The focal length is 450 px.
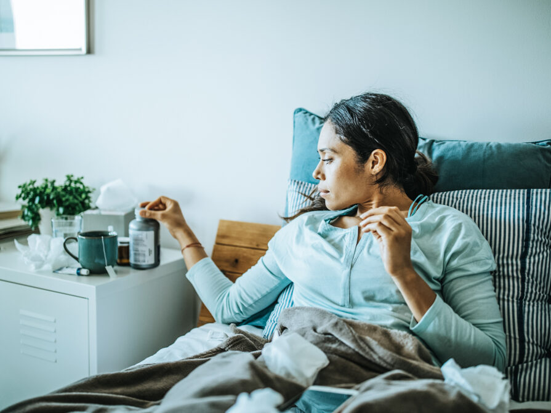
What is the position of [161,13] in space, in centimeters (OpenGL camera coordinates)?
(-44, 74, -174)

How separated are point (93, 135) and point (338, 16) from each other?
1129 mm

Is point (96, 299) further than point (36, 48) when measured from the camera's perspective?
No

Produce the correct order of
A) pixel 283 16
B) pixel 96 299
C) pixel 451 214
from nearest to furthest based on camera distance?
pixel 451 214
pixel 96 299
pixel 283 16

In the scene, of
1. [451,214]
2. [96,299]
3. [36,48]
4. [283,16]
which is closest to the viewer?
[451,214]

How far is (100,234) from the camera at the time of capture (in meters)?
1.40

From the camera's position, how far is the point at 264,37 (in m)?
1.59

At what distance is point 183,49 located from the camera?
67.7 inches

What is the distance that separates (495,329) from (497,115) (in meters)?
0.69

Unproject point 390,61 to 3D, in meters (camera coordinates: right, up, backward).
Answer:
(0.37, 0.47, -1.43)

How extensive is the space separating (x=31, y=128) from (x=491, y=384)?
2086 millimetres

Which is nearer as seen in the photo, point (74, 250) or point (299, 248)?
point (299, 248)

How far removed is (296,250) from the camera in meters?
1.15

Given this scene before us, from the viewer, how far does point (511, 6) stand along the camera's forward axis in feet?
4.22

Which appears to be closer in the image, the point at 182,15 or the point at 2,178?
the point at 182,15

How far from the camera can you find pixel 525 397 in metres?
0.97

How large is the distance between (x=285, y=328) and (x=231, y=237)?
0.65 m

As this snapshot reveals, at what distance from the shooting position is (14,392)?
57.8 inches

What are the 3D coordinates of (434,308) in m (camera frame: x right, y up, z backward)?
(0.32, -0.21, -0.91)

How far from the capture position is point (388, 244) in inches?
35.9

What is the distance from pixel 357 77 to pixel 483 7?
41 centimetres

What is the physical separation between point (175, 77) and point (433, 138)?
0.99m

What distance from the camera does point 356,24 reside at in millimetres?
1457
